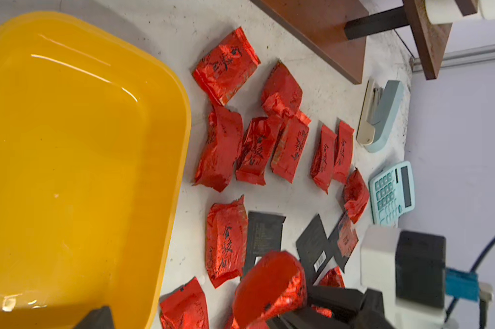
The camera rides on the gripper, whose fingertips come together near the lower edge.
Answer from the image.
What's the approach distance from the fingertips to the creased red sachet at pixel (263, 126) in inches?
13.3 inches

What's the approach distance from the fingertips to the red tea bag at pixel (224, 130) in inches?
11.4 inches

How far apart sideways are the gripper tips and the creased red sachet at pixel (263, 126), and in what direction in inches?
1.4 inches to the right

How far must I translate sideways so my jaws align with the red tea bag at pixel (224, 130) in inches?
0.6 inches to the left

